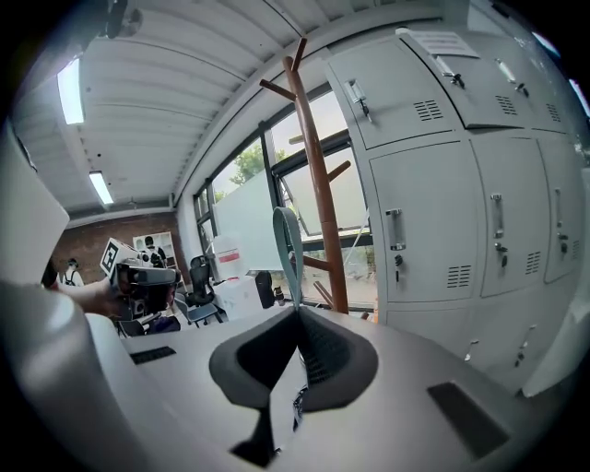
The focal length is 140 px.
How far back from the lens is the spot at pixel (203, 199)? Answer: 297.8 cm
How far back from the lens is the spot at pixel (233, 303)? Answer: 126.6 cm
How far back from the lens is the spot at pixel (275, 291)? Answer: 175.0 cm
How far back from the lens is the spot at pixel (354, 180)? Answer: 117.5 cm
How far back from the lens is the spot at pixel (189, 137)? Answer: 163.1 cm
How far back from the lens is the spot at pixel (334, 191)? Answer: 130.5 cm
